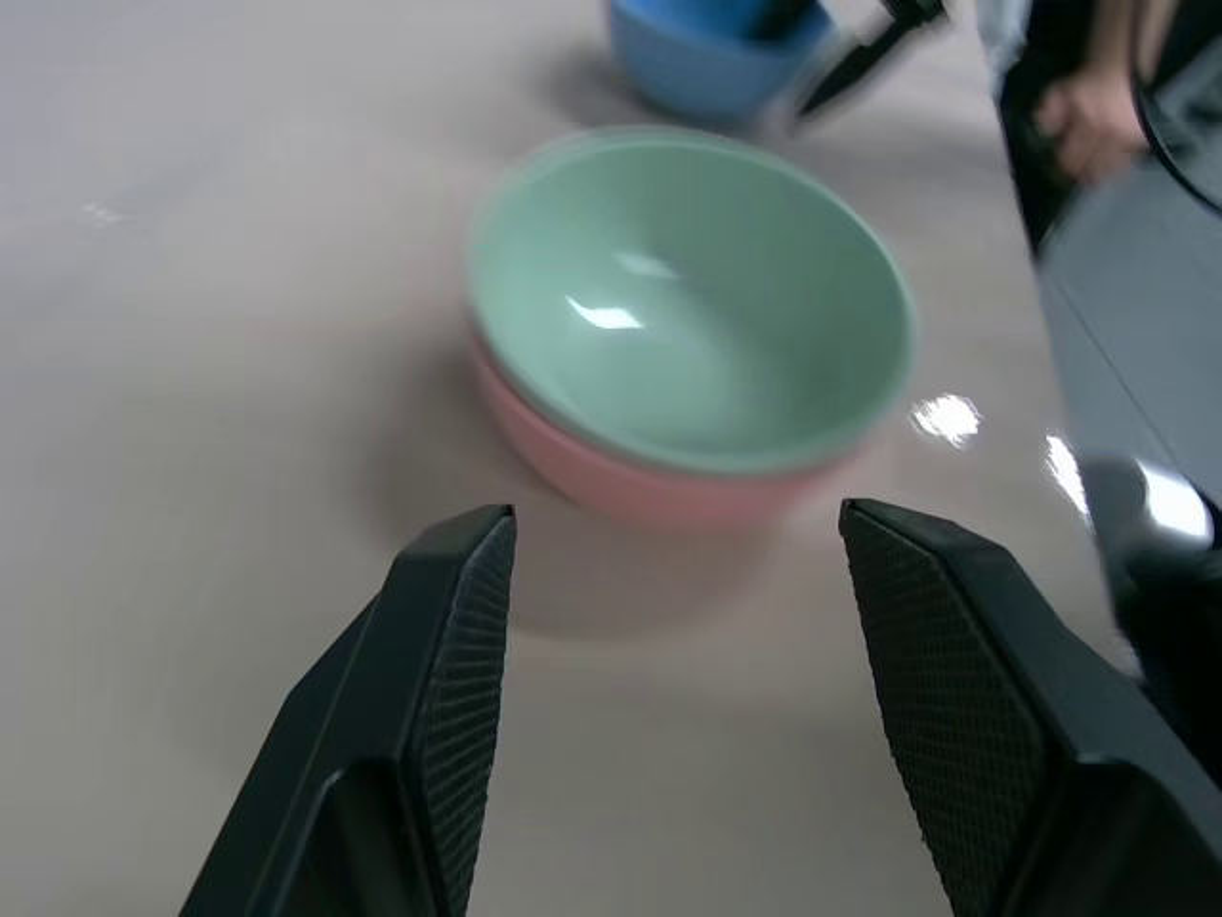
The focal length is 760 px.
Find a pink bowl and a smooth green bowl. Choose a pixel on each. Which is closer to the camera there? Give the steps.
Pink bowl: pixel (596, 478), depth ≈ 20.0 cm
Smooth green bowl: pixel (697, 314), depth ≈ 28.5 cm
Comparison: 20.0 < 28.5
Closer: pink bowl
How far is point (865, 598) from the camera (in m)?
0.096
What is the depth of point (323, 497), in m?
0.233
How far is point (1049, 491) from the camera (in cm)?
28.1
